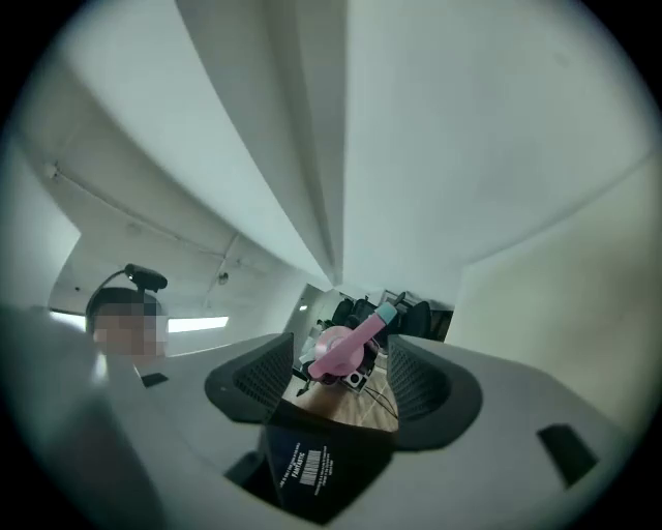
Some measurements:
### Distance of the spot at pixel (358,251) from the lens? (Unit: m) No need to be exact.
Approximately 1.09 meters

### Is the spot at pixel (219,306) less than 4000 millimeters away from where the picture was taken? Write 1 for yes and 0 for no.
1

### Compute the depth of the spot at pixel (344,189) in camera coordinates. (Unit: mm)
Approximately 545 millimeters

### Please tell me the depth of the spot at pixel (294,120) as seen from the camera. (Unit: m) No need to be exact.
Approximately 0.34 meters

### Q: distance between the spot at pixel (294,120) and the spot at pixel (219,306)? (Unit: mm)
Approximately 3333 millimeters

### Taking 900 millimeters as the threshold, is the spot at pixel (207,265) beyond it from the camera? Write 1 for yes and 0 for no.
1

